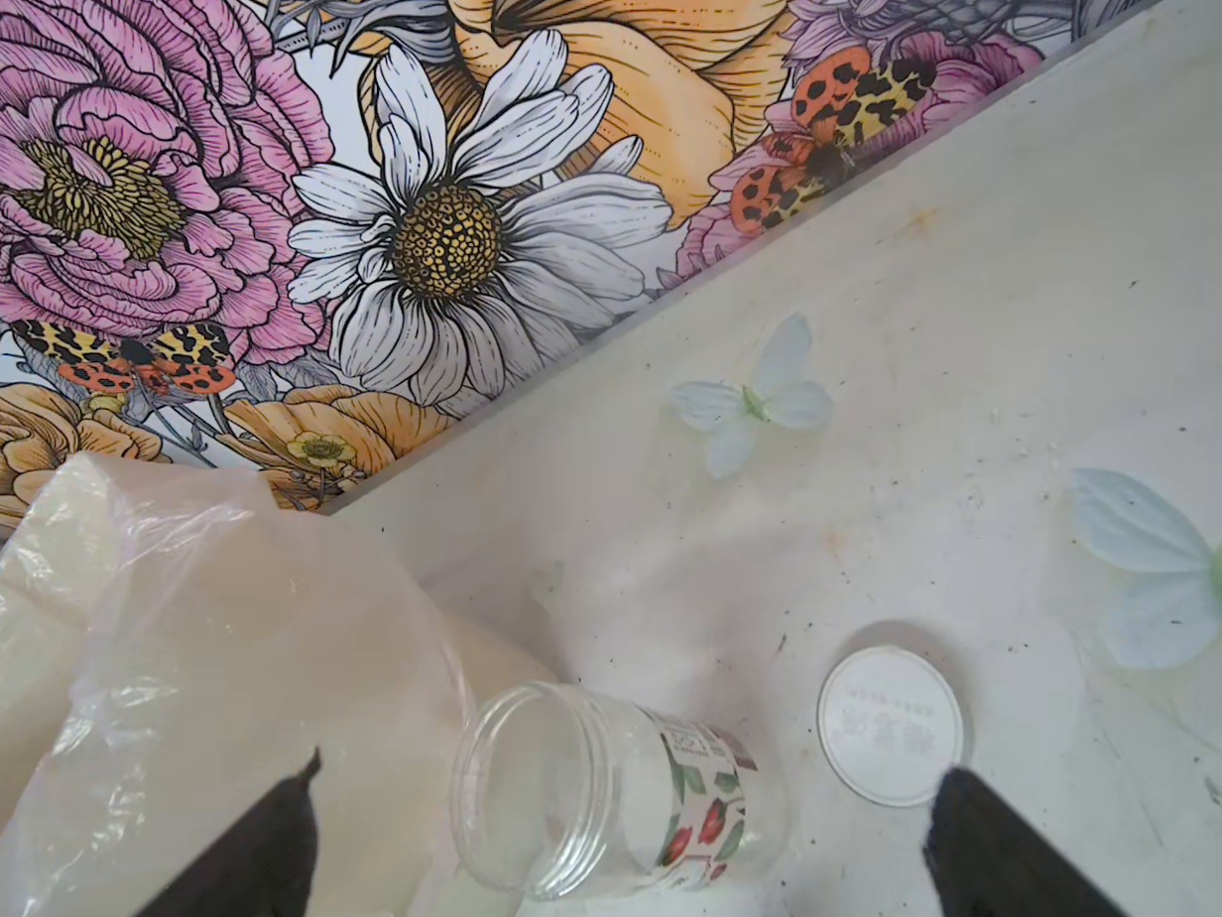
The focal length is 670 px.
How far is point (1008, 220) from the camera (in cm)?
38.6
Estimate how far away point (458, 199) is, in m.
0.49
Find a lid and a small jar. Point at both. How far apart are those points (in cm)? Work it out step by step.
Lid: pixel (889, 706), depth ~ 30.8 cm
Small jar: pixel (605, 797), depth ~ 22.1 cm
Offset across the image ~ 13.0 cm
Depth offset = 30.8 - 22.1 = 8.7 cm
Distance = sqrt(offset across the image**2 + depth offset**2) = sqrt(13.0**2 + 8.7**2) = 15.6 cm
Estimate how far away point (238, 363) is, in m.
0.59
